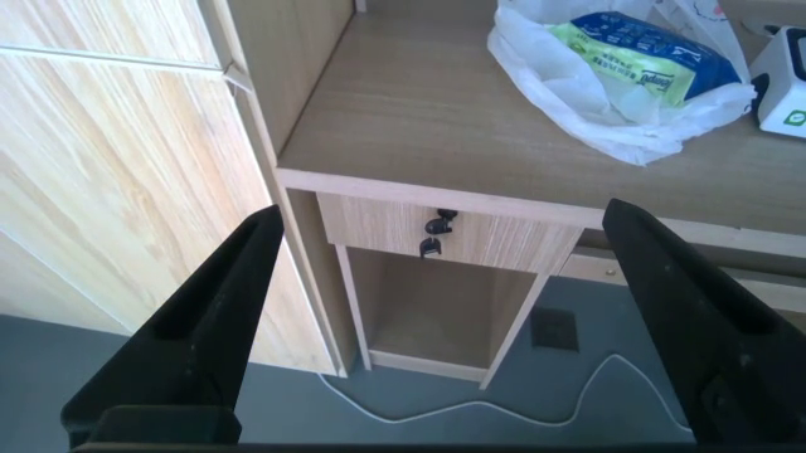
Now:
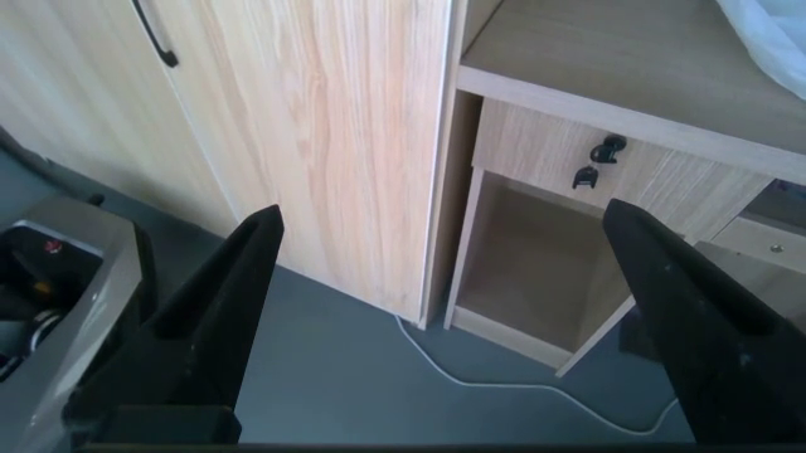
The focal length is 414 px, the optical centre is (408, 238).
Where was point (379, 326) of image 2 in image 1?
[301, 383]
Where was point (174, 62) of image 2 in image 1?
out of view
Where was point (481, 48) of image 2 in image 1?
[299, 141]
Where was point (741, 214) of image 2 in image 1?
[573, 252]
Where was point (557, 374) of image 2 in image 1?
[481, 387]
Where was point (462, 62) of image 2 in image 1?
[279, 164]
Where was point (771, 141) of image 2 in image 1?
[571, 199]
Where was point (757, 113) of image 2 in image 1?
[559, 169]
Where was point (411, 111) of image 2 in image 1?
[246, 211]
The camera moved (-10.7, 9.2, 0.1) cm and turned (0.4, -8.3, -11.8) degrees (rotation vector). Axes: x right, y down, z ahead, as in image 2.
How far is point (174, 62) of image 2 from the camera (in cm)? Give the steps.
Match in image 1: out of view, so can't triangulate
Estimated depth ~ 55.9 cm
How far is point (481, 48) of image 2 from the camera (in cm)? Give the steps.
Match in image 1: (299, 141)
Lens distortion: small
With the camera's turn undone = (299, 141) rotated by (-0.4, 8.3, 11.8) degrees = (382, 133)
Parallax in x = 382 - 481 = -99 px
Pixels from centre = 382 - 408 = -26 px
Depth = (focal length * move right - pixels from centre * move ahead) / parallax = (414 * (-10.7) - (-26) * 0.1) / (-99) = (-4429.8 - (-2.6)) / (-99) = -4427.2 / (-99) = 44.7 cm
